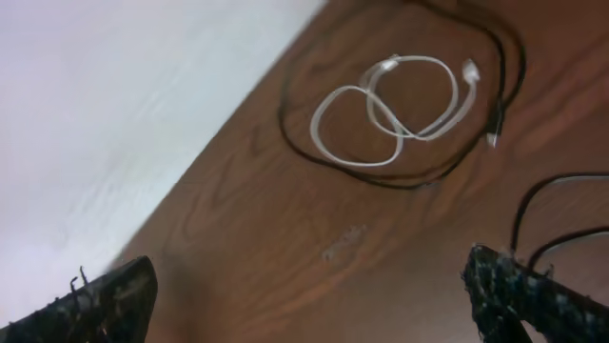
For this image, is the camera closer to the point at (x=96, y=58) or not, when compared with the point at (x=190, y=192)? yes
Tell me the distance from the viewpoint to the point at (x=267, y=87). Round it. 54 cm
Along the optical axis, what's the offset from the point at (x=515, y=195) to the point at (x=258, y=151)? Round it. 21 cm
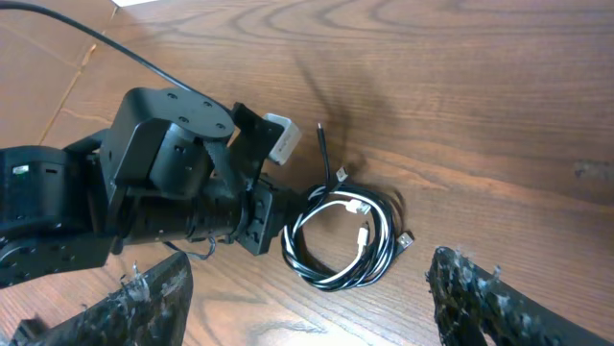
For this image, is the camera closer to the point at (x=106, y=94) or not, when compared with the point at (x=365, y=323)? no
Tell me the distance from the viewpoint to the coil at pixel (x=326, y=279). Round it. 34 cm
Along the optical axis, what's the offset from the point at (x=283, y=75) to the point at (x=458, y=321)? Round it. -41 cm
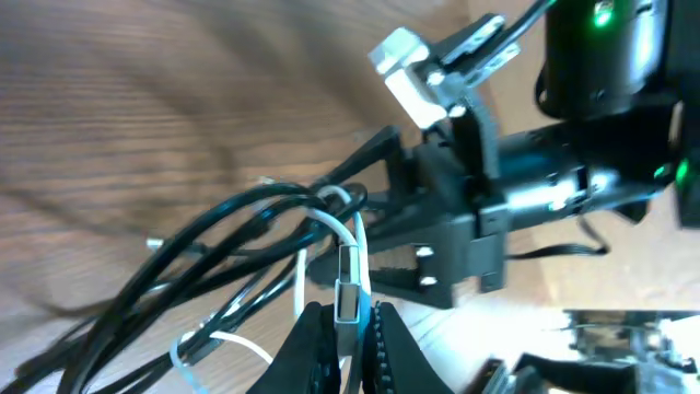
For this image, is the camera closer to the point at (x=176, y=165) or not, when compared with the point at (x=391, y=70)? no
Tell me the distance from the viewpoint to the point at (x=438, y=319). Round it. 54 cm
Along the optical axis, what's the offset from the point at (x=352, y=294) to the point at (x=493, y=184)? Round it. 9 cm
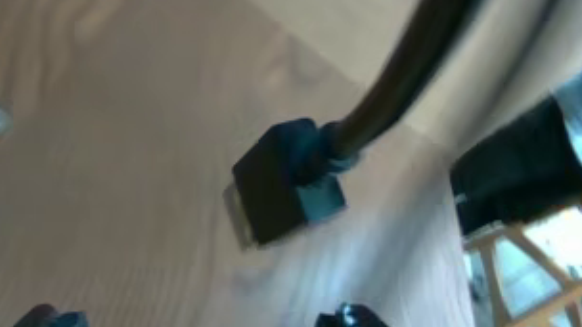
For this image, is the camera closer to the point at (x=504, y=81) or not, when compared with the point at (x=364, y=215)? no
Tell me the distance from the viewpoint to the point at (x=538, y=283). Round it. 217 cm
